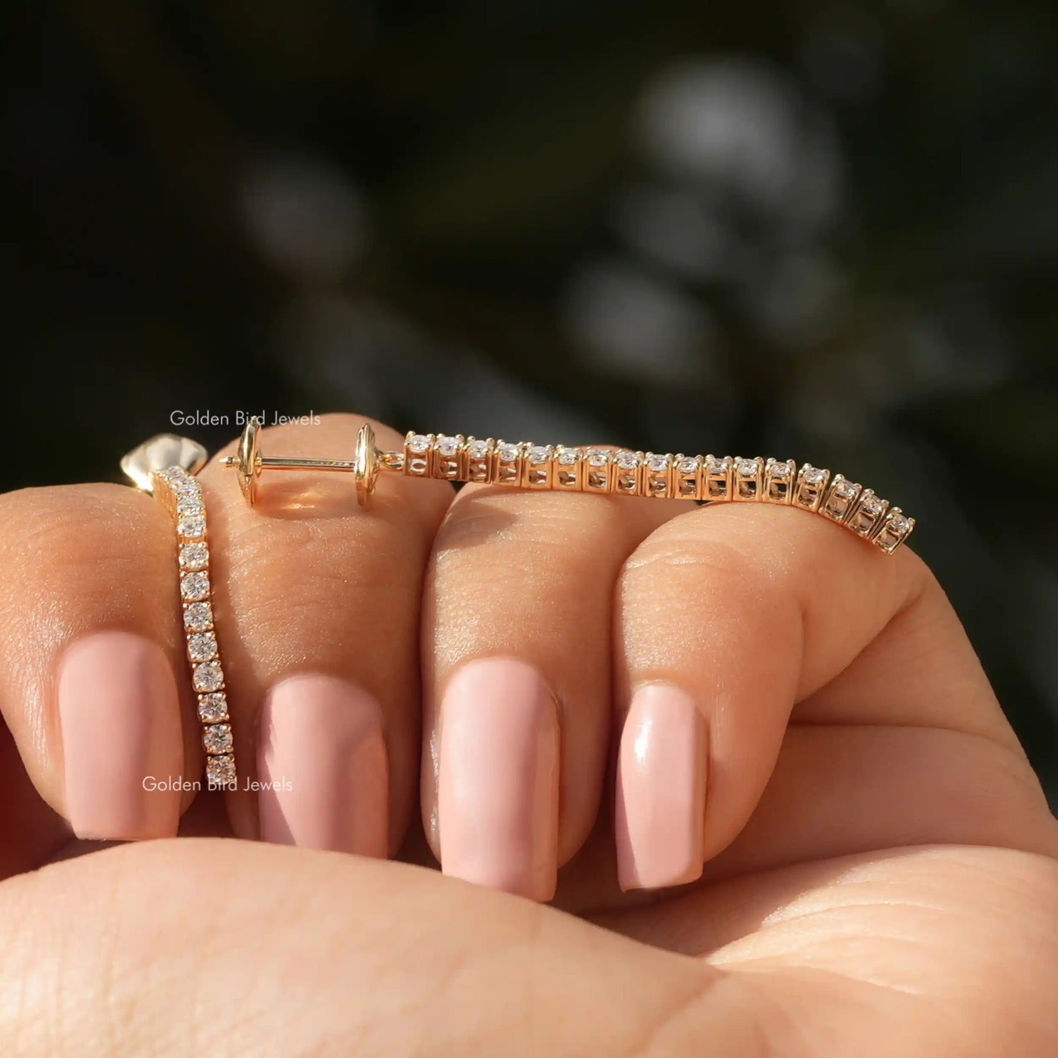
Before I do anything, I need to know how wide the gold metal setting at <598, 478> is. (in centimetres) 0.3 cm.
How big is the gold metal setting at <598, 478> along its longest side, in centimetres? 5.4 cm.
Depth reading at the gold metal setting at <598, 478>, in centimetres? 13.4 cm.
